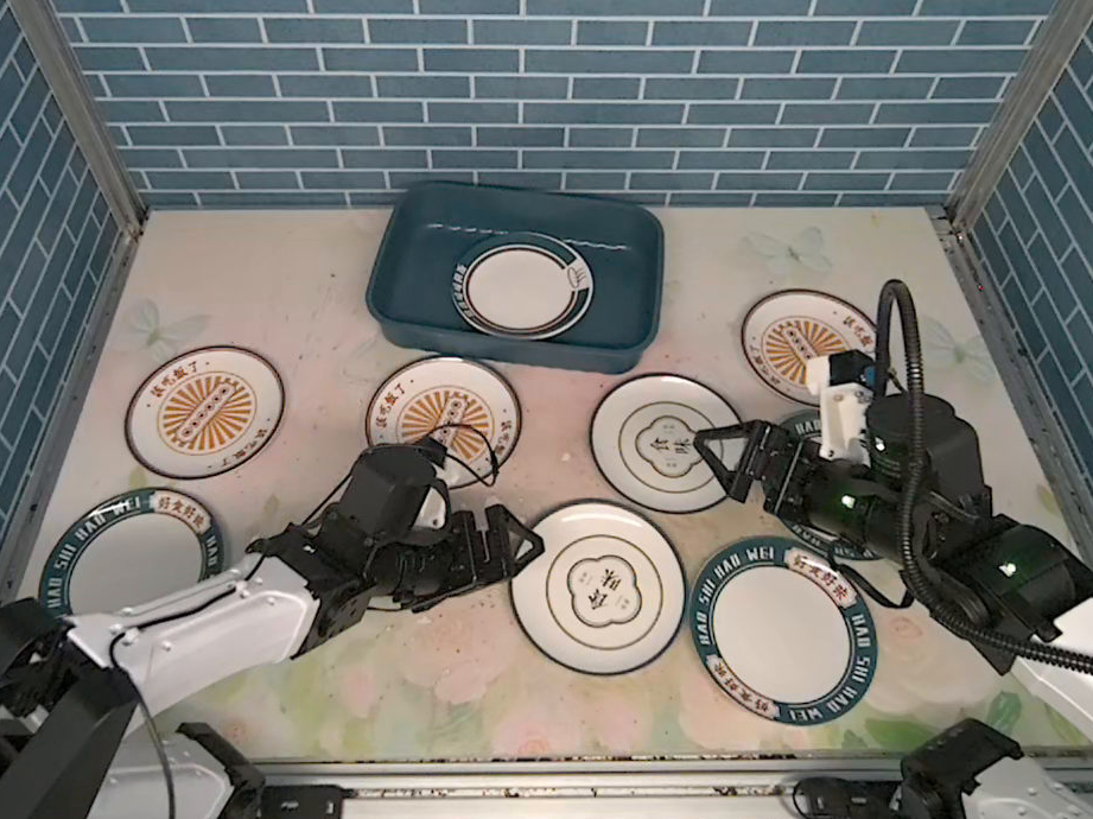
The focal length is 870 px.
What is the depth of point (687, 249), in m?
1.211
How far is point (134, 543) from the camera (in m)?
0.925
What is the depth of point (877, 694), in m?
0.827
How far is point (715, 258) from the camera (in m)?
1.213
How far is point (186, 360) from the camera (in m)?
1.065
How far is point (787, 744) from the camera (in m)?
0.800
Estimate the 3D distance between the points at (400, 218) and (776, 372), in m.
0.516
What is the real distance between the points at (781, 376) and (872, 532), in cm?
43.8
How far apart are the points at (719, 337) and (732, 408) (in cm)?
12.1
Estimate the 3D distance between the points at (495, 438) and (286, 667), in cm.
31.9
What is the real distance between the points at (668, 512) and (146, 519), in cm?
56.2
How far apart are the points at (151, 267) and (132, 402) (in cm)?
24.5
